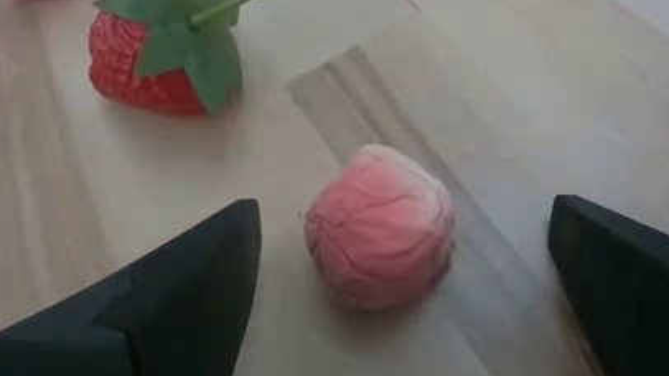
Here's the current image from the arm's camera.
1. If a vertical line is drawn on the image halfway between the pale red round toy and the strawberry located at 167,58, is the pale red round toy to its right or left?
Right
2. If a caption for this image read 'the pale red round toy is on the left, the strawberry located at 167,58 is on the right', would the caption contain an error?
Yes
